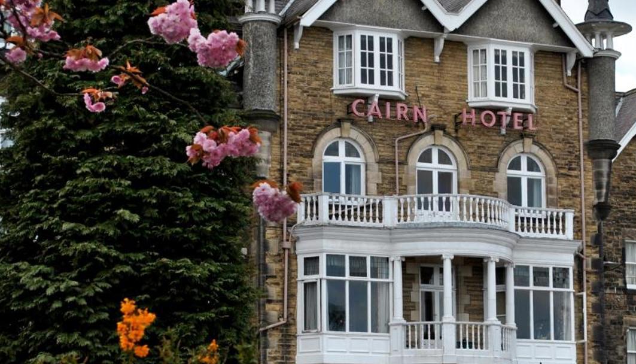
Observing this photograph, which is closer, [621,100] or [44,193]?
[44,193]

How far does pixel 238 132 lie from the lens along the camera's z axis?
42.3 feet

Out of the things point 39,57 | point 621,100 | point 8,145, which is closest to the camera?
point 39,57

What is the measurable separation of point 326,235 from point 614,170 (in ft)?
30.2

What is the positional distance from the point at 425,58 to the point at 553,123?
13.0 feet

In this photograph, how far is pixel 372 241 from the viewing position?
37.1 m

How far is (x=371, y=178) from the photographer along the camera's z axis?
125 feet

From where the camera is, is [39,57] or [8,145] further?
[8,145]

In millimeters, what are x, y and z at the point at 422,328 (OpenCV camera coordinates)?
(2524, 3527, 36684)

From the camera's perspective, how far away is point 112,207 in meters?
29.2

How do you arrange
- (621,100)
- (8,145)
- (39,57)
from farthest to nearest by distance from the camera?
(621,100), (8,145), (39,57)

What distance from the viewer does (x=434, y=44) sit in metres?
39.5

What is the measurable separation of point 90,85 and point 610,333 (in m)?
18.4

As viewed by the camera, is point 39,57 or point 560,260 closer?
point 39,57

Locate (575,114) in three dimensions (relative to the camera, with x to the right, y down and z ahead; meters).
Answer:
(6.87, -1.80, 40.61)

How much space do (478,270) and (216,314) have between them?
1116cm

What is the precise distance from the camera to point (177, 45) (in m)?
30.2

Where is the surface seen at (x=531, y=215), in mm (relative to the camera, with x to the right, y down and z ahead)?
(5465, 862, 38900)

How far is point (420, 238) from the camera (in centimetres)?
3700

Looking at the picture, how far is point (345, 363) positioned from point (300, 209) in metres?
3.82

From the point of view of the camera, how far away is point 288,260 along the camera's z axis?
37.0 m

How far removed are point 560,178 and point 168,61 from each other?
46.9ft

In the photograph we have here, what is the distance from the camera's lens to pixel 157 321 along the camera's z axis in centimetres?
2845
